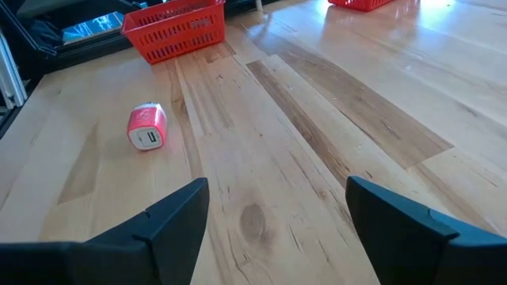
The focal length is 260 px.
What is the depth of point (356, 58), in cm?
29.8
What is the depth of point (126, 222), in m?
0.067
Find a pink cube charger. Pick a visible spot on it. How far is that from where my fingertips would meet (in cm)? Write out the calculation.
Where the fingertips would meet: pixel (283, 185), depth ≈ 10.9 cm
Pink cube charger: pixel (146, 126), depth ≈ 22.6 cm
Forward = object depth - fingertip depth = 22.6 - 10.9 = 11.7 cm
Right of the fingertips ≈ -10.9 cm
Down from the fingertips ≈ -3.2 cm
Total distance = √(forward² + right² + down²) = √(11.7² + (-10.9)² + (-3.2)²) = 16.3 cm
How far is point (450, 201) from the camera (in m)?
0.155
